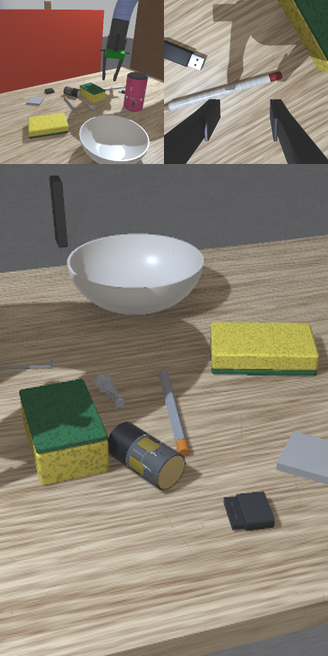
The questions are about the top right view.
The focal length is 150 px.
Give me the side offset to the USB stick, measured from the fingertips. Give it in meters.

0.062 to the left

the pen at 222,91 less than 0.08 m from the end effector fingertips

yes

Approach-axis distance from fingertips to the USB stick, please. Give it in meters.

0.025

